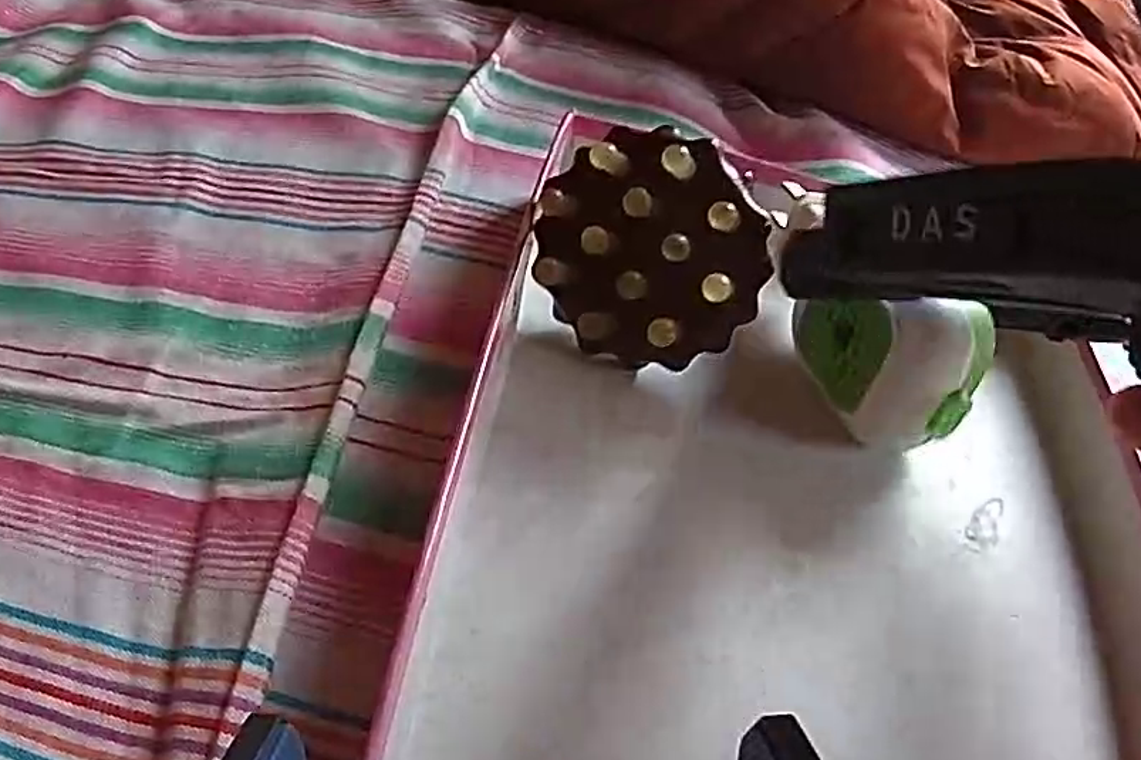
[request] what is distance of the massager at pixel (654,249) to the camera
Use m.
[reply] 0.211 m
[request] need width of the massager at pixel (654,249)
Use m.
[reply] 0.059 m
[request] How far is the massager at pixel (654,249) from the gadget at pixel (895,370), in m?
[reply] 0.068 m
